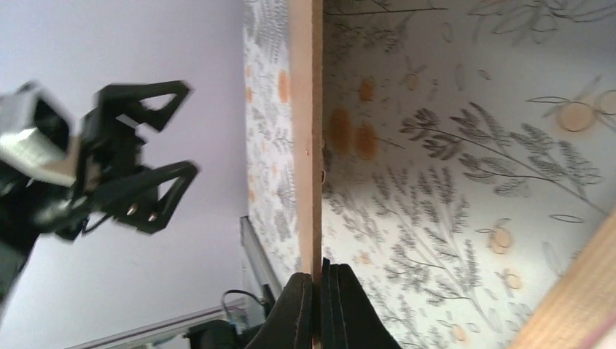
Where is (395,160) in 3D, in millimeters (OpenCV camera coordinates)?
(59, -9, 211)

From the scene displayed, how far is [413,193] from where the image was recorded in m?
0.20

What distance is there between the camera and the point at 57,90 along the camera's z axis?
51.1cm

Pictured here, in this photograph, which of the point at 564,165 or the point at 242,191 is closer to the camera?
the point at 564,165

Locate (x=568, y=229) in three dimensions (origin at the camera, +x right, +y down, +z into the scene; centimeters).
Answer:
(10.2, 2.1, 12.0)

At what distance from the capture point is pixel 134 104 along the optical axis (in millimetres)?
305

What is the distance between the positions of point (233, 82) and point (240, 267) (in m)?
0.48

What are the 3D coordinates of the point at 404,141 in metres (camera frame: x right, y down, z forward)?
(0.062, -0.021, 0.200)

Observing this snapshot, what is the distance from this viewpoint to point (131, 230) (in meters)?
0.67

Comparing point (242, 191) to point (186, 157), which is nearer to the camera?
point (186, 157)

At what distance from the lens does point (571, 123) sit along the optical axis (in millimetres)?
114

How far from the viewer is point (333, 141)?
0.29m

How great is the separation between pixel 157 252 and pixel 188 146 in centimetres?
27.0

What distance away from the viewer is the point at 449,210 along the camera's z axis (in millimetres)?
173

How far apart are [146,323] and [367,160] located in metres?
0.80

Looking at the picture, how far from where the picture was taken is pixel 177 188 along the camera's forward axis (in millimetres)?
274

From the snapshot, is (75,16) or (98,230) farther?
(98,230)

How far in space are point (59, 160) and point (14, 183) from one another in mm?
74

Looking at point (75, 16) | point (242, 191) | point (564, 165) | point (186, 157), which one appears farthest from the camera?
point (242, 191)

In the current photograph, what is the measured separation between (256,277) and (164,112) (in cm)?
46.0

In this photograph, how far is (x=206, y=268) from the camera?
31.06 inches

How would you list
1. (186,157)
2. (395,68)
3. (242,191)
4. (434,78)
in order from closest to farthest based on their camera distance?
(434,78)
(395,68)
(186,157)
(242,191)

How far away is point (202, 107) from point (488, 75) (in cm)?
55.2
